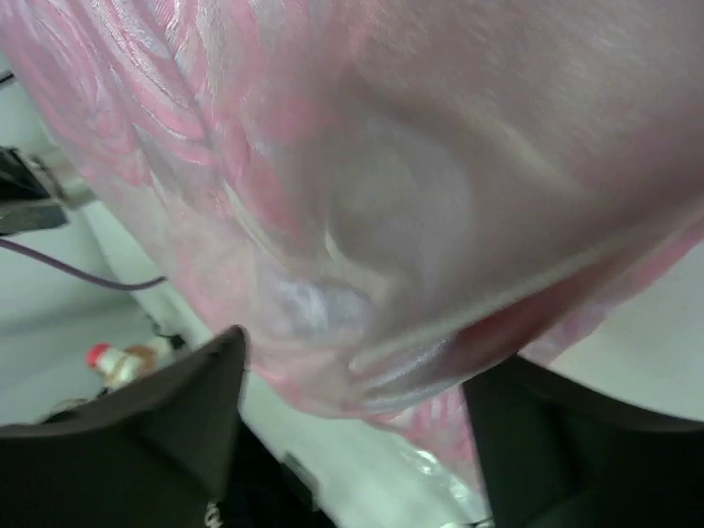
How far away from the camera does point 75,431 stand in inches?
2.41

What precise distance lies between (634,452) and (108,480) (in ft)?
0.242

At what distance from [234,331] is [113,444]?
0.073 metres

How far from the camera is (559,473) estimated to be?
0.074 m

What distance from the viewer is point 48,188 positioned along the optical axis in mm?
416

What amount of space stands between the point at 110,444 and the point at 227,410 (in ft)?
0.193

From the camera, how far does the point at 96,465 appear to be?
0.061 m

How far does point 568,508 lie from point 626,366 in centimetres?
13.0

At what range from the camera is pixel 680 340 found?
15.5cm

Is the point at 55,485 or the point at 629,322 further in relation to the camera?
the point at 629,322

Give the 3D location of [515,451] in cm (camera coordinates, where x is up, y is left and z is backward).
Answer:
(-4.1, -3.5, -9.4)

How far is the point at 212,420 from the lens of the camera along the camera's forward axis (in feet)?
0.362

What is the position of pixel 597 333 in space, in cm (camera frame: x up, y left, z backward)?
(-2.8, -10.0, -17.8)

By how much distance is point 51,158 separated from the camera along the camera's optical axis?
424 millimetres

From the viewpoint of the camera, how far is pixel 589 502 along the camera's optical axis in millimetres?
66

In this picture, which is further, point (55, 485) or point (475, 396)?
point (475, 396)

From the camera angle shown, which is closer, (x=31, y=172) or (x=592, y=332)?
(x=592, y=332)

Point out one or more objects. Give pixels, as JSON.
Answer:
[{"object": "satin", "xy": [385, 165]}]
